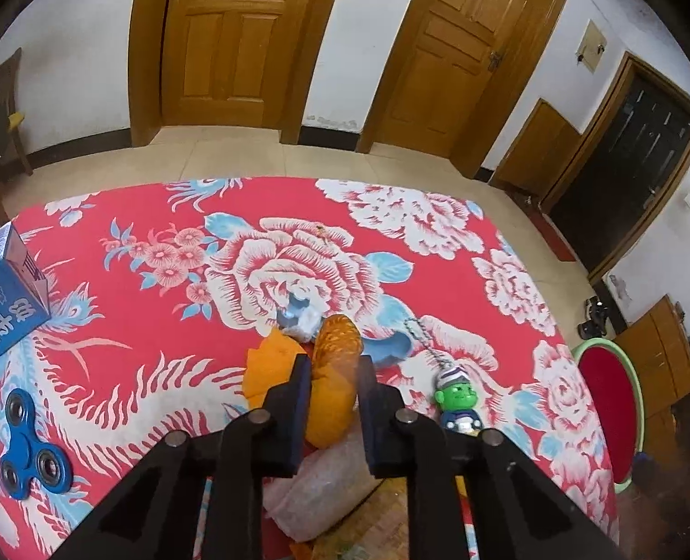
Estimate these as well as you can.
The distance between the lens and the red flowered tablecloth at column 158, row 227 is 17.9 cm.
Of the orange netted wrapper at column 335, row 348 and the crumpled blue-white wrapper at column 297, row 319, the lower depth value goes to the orange netted wrapper.
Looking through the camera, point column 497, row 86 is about 141.1 cm away.
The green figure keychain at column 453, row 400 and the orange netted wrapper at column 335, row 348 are 7.7 cm apart.
